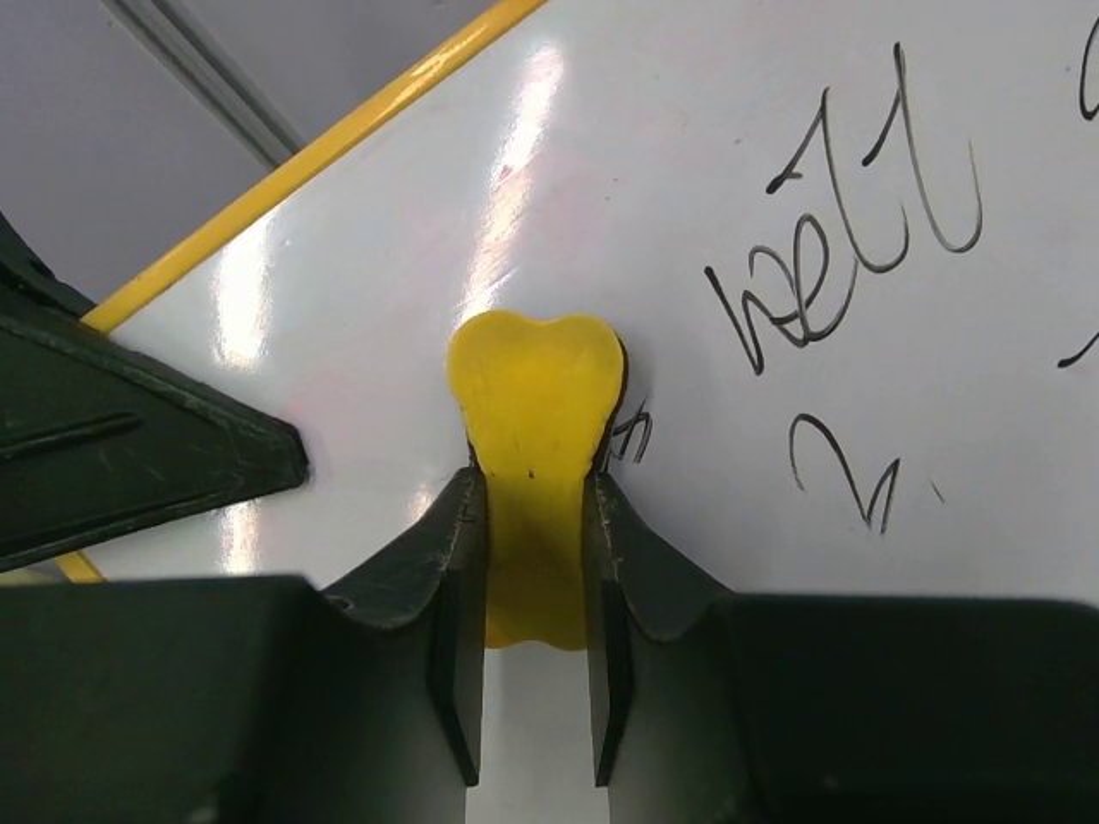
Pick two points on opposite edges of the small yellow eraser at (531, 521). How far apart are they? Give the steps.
Real size: about 6.5 cm
Edges: (529, 638), (537, 321)
Apparent size = sqrt((537 - 529)^2 + (638 - 321)^2) = 317 px
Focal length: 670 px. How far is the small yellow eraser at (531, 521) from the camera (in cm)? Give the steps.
Depth = focal length * real size / apparent size = 670 * 6.5 / 317 = 13.7 cm
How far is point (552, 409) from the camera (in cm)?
13.1
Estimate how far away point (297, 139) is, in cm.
54.9
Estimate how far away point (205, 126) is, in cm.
49.1
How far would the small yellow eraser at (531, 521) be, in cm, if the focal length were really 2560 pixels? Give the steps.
Depth = focal length * real size / apparent size = 2560 * 6.5 / 317 = 52.5 cm
